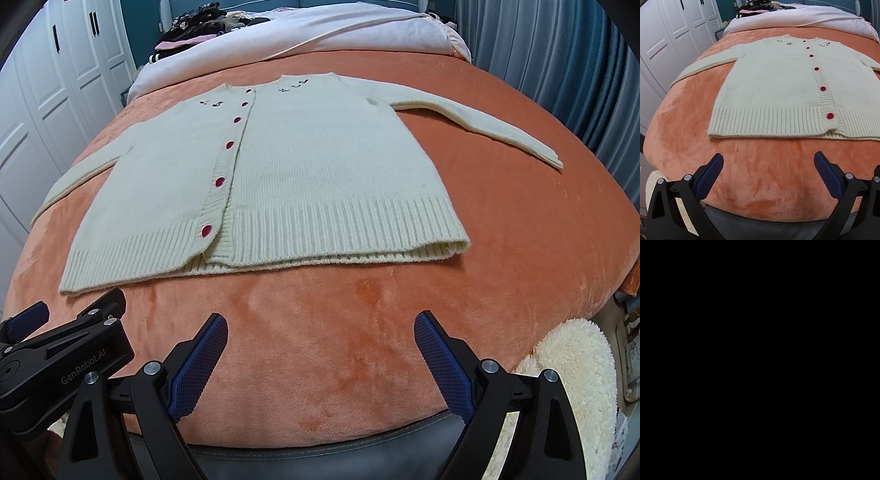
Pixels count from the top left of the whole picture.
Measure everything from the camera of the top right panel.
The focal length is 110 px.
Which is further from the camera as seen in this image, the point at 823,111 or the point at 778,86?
the point at 778,86

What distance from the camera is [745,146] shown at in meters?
0.192

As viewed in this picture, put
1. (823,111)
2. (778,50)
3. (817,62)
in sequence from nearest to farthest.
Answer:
(823,111), (817,62), (778,50)

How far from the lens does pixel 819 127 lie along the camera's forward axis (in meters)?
0.177

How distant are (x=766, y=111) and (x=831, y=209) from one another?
0.208m

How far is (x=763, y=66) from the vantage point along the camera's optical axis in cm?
31.5

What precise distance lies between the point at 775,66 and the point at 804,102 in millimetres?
154

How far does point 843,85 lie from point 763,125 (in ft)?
0.760

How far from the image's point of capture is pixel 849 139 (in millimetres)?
160

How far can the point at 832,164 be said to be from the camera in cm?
7.8

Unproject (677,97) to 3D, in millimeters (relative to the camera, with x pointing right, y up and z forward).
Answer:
(-300, 84, 332)

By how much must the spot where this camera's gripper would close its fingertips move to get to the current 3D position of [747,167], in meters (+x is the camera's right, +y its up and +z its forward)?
(-0.029, -0.038, 0.042)

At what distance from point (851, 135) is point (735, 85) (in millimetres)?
284

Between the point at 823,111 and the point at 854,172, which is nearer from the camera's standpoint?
the point at 854,172

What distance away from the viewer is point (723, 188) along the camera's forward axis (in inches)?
6.15

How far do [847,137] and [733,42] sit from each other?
0.719m

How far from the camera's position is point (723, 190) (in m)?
0.155

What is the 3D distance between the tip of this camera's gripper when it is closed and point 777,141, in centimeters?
6.1

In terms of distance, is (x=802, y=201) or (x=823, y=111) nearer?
(x=802, y=201)

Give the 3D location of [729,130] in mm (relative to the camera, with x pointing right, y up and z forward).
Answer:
(-55, -19, 204)

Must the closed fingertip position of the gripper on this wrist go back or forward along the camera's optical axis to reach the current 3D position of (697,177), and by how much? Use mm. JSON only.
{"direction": "back", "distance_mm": 60}

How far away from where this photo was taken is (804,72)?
10.67 inches

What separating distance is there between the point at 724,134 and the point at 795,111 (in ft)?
0.448

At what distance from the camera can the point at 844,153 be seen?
0.151 m

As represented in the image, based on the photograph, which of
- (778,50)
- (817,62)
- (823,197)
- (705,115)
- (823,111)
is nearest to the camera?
(823,197)

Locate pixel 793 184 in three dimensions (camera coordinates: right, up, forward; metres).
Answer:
(0.047, -0.095, 0.144)

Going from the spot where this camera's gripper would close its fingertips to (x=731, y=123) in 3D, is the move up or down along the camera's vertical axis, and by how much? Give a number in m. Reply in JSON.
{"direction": "up", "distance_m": 0.030}
